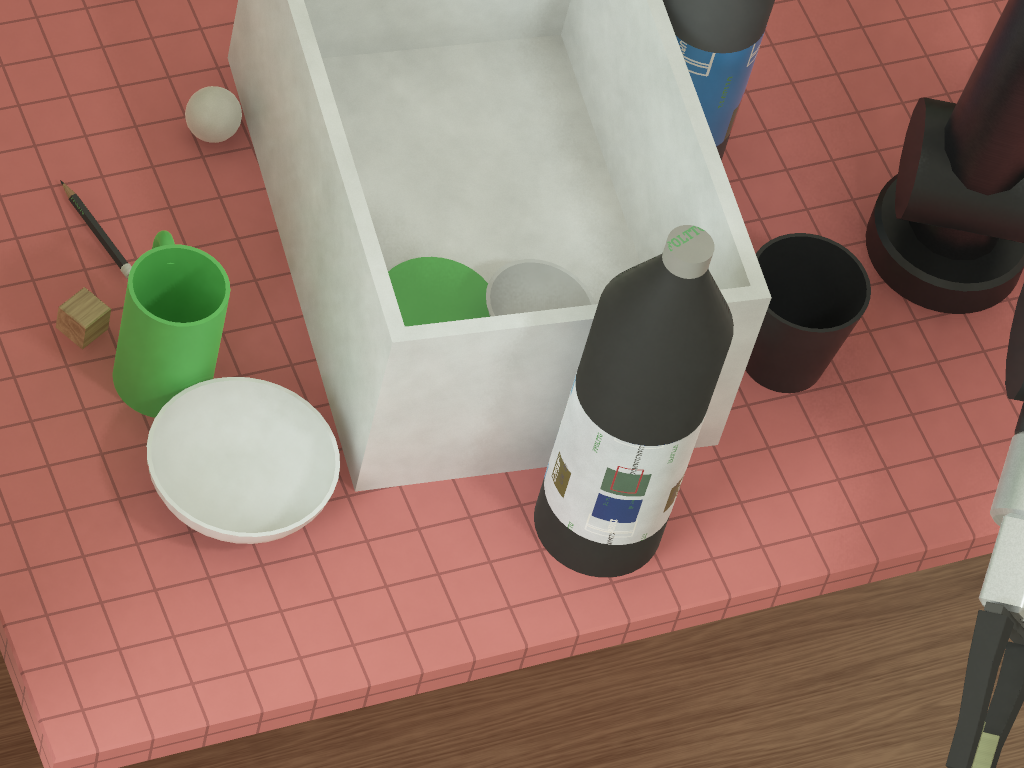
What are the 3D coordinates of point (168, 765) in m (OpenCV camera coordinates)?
(-0.283, 0.314, 3.604)

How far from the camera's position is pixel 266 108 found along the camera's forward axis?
3047 millimetres

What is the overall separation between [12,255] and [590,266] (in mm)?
406

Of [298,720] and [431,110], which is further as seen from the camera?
[431,110]

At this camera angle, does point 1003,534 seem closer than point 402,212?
Yes

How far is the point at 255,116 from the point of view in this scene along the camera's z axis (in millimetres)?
3080

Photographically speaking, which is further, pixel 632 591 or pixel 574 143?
pixel 574 143

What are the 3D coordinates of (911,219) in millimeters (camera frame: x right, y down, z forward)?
(279, -115, 3058)

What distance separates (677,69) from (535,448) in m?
0.276

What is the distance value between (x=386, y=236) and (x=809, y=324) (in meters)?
0.303

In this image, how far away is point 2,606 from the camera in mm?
2837

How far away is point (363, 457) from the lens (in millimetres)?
2905

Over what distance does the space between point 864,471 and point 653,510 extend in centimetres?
20.9

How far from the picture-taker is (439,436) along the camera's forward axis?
2909mm

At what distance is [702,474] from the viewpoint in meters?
2.995

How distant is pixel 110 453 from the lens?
2921 mm

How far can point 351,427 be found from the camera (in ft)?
9.600
